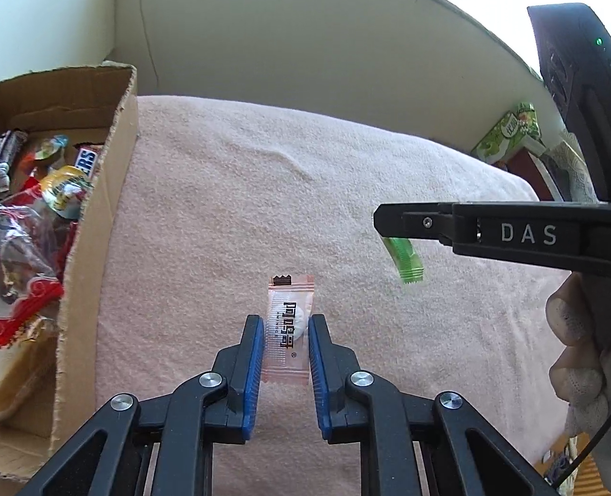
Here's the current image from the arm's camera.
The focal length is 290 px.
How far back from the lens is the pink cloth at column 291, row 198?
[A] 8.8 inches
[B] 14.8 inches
[A] 8.8 inches
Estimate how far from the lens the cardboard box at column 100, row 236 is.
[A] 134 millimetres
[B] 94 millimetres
[A] 134 millimetres
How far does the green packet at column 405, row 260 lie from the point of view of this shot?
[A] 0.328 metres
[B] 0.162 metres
[B] 0.162 metres
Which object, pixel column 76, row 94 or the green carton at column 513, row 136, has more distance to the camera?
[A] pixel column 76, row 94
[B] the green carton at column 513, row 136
[B] the green carton at column 513, row 136
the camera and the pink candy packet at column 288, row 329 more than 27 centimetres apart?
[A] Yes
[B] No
[B] No
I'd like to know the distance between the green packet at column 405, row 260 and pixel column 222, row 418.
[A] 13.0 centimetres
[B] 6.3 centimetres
[A] 13.0 centimetres
